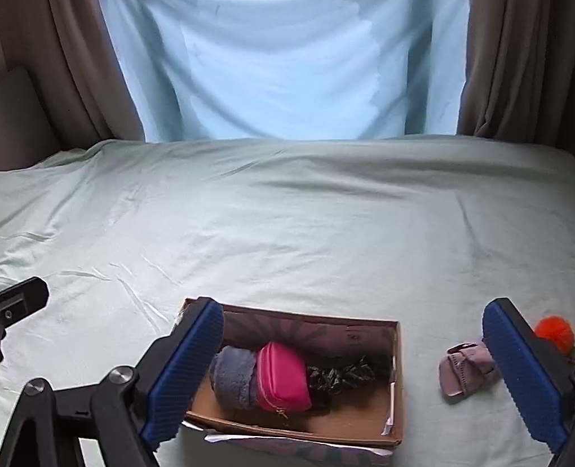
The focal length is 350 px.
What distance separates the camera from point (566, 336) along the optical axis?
371 millimetres

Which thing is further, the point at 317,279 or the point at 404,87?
the point at 404,87

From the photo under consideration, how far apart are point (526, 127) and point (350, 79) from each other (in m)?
0.552

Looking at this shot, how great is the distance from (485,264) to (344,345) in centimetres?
30.8

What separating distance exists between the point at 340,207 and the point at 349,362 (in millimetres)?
347

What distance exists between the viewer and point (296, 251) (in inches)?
26.17

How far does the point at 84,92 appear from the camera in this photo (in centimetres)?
100.4

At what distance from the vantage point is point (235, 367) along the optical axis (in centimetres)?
44.2

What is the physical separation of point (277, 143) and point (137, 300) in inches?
20.68

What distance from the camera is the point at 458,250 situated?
0.594m

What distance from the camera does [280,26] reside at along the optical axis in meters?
0.908

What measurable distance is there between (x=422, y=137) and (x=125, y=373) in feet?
2.905

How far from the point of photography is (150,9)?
94.3cm

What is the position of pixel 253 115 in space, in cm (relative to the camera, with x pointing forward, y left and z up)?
(115.3, 12.5, 40.3)

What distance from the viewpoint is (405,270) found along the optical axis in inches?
23.27

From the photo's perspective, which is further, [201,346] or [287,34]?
[287,34]

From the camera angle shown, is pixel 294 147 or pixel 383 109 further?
pixel 383 109

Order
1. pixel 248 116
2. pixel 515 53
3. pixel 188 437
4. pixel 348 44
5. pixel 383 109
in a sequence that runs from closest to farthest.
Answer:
pixel 188 437 → pixel 515 53 → pixel 348 44 → pixel 383 109 → pixel 248 116

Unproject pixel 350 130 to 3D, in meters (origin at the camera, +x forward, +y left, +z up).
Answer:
(1.124, -0.210, 0.347)

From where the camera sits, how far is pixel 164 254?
710 millimetres

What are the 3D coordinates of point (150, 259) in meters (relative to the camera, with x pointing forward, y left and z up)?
(0.705, 0.297, -0.060)

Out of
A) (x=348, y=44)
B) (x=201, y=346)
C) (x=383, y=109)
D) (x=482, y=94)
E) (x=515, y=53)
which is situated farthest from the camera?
(x=383, y=109)

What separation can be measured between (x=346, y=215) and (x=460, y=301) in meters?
0.293
